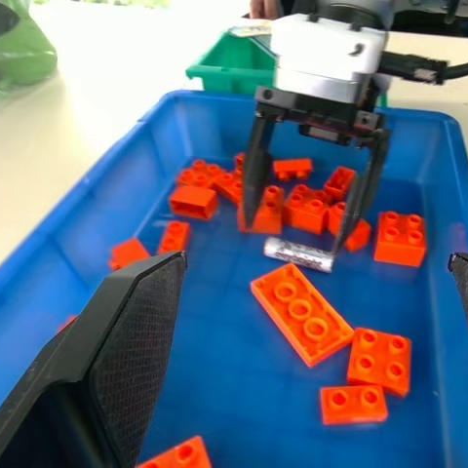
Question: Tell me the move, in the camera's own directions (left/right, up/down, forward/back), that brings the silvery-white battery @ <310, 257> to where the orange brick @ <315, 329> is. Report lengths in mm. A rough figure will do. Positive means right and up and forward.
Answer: (0, -38, -35)

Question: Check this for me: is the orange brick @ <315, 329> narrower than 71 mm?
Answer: yes

